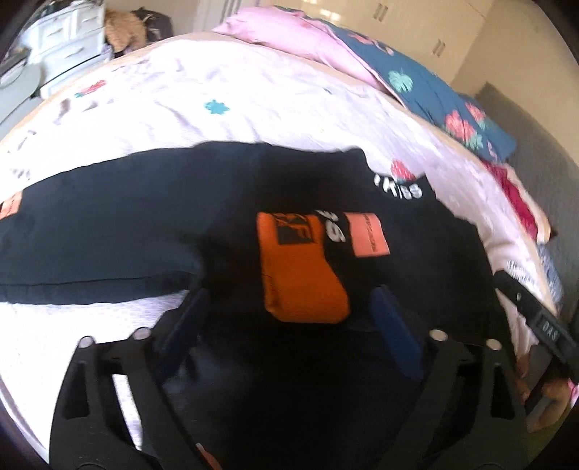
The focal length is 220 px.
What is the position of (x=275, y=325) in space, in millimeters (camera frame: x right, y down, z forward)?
(-9, 59, 127)

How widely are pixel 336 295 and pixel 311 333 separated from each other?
30 millimetres

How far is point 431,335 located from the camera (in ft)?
0.212

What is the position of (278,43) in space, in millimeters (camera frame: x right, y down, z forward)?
(-50, -869, 769)

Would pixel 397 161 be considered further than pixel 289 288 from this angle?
Yes

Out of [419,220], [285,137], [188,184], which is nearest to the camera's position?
[188,184]

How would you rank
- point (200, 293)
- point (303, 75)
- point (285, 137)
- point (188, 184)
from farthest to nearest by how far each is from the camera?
point (303, 75) → point (285, 137) → point (188, 184) → point (200, 293)

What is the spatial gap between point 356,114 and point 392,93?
1.959 ft

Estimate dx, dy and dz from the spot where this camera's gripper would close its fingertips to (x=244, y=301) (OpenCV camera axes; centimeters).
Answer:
(-2.7, 0.8, -0.2)

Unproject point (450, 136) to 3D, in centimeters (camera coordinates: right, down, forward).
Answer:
(80.4, -46.9, 82.3)

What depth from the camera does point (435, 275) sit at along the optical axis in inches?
7.81

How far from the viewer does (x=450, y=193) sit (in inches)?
14.52

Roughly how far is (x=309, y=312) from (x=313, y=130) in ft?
0.870

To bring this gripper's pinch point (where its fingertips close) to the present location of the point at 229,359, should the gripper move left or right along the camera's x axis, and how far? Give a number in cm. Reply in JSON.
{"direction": "left", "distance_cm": 3.4}

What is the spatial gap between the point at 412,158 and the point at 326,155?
0.831ft

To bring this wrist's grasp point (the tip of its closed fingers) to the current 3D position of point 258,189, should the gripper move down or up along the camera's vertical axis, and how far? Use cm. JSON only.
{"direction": "up", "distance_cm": 6.9}

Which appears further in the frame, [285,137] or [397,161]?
[397,161]

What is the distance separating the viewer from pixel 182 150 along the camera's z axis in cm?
18.1

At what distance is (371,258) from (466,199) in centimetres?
39.8

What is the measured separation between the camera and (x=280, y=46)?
0.778 m

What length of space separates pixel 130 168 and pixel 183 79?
26.8 cm

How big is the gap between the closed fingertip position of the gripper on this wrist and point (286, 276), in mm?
16

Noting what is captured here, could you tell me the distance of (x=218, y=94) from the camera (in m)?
0.288

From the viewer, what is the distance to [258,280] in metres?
0.141

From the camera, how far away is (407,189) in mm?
288

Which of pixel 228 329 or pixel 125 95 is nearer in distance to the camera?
pixel 228 329

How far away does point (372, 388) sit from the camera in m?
0.113
